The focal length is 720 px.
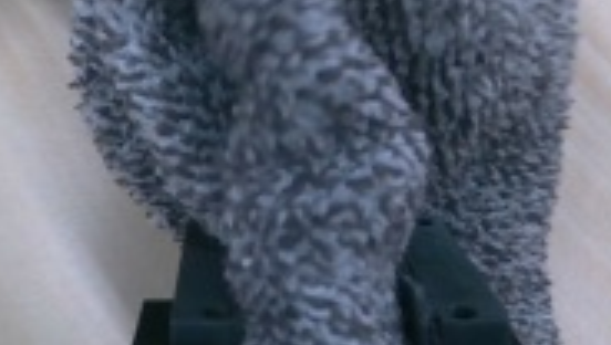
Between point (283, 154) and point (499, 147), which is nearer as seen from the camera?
point (283, 154)

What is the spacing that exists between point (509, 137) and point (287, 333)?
0.048 metres

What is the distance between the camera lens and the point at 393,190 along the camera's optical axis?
0.080m

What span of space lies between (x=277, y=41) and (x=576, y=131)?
0.283ft

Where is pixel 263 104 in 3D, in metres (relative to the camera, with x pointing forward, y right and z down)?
(0.081, -0.005, -0.007)

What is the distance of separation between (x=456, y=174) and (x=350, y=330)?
3.6 centimetres

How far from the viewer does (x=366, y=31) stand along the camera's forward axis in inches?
3.52

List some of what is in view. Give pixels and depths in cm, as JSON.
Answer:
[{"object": "grey cloth", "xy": [323, 121], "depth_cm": 8.0}]

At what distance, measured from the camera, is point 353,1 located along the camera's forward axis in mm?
87

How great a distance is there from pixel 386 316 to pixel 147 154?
0.123ft

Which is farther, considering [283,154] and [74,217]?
[74,217]

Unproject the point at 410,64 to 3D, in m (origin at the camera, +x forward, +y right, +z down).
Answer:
(0.093, 0.013, -0.013)

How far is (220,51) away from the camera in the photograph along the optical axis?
0.083 m

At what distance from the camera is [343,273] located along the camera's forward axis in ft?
0.249

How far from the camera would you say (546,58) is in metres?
0.103

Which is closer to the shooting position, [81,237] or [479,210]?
[479,210]

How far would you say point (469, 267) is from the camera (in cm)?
8.6

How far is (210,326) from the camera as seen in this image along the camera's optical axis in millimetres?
74
